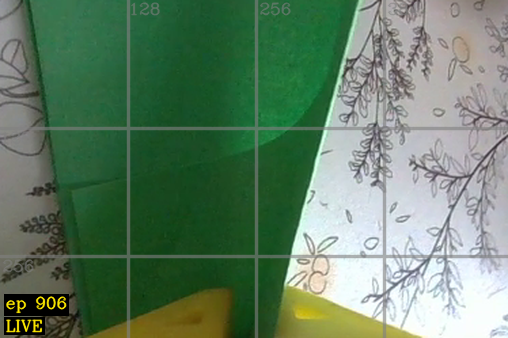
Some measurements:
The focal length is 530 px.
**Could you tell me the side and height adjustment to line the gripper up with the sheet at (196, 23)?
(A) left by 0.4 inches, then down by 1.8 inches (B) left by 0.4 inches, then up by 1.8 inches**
(B) left by 0.4 inches, then up by 1.8 inches

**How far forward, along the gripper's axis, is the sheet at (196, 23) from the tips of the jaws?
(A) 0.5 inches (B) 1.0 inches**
(B) 1.0 inches

